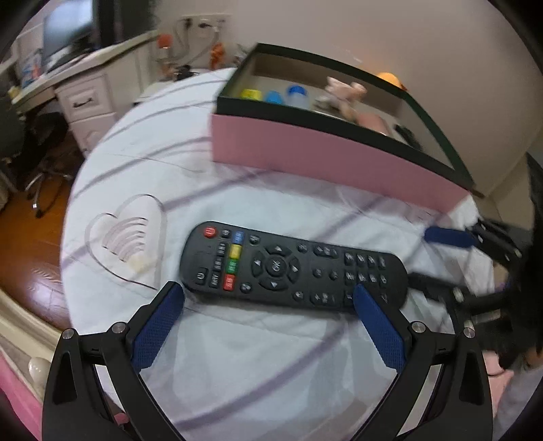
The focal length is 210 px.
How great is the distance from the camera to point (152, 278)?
0.11 metres

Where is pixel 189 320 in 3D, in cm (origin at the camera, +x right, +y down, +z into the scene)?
(-4.2, 5.3, 10.0)

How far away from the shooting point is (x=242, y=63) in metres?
0.18

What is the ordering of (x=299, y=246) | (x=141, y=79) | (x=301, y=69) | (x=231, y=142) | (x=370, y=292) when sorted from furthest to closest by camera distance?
(x=141, y=79) → (x=301, y=69) → (x=231, y=142) → (x=299, y=246) → (x=370, y=292)

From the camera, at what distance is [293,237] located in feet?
0.42

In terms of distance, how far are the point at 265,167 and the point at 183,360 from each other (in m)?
0.15

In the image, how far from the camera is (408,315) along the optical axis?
0.394ft

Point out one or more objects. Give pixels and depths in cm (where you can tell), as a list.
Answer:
- dark monitor (67, 30)
- pale plush toy (342, 89): 18.5 cm
- black remote (292, 267): 11.7 cm
- white drawer cabinet (86, 105)

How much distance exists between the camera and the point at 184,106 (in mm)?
202

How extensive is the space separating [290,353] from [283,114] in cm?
14.9

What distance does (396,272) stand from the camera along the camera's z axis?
0.409 ft

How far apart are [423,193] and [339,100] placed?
140 mm

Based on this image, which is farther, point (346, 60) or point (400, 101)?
point (346, 60)

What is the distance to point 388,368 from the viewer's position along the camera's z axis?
97mm

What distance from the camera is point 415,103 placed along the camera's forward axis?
0.803 feet

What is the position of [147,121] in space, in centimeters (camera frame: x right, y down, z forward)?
(-12.9, -11.0, 18.0)

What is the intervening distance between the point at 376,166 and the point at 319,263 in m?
0.10

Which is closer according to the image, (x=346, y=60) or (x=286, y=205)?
(x=286, y=205)
